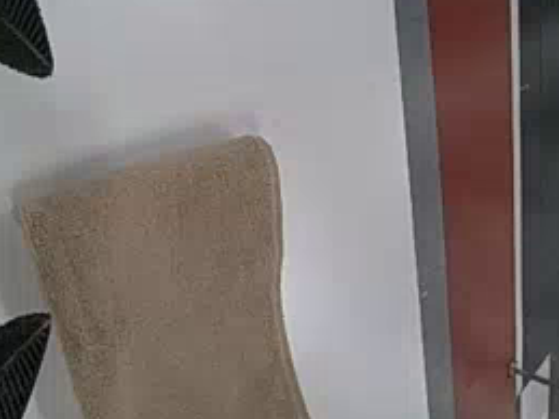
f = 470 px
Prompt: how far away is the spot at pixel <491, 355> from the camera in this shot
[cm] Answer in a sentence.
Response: The range from the camera to the spot at pixel <491, 355> is 296.9 centimeters.

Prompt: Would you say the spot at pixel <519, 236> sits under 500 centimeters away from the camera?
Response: Yep.

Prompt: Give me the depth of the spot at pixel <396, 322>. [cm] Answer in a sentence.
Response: Measured from the camera, the spot at pixel <396, 322> is 56.6 centimeters away.

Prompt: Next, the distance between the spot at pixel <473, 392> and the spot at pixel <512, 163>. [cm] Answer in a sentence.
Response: A straight line from the spot at pixel <473, 392> to the spot at pixel <512, 163> would be 136.2 centimeters long.

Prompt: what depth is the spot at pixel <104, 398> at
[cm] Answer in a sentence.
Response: The range from the camera to the spot at pixel <104, 398> is 30.5 centimeters.

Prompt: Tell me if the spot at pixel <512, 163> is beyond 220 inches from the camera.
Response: Nope.

